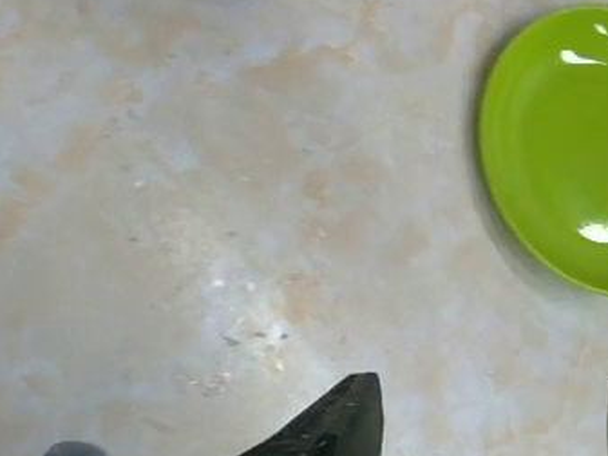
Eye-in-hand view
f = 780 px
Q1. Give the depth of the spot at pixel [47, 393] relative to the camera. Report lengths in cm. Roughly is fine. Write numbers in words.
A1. Twenty-eight centimetres.

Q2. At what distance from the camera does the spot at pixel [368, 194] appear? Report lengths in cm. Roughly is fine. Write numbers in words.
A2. Thirty-four centimetres.

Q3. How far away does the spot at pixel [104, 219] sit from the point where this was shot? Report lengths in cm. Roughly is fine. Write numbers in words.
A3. Twenty-nine centimetres.

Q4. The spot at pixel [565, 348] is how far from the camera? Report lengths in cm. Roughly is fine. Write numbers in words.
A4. Thirty-seven centimetres.

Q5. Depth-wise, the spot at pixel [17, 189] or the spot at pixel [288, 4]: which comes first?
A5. The spot at pixel [17, 189].

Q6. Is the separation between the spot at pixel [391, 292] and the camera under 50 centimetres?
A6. Yep.

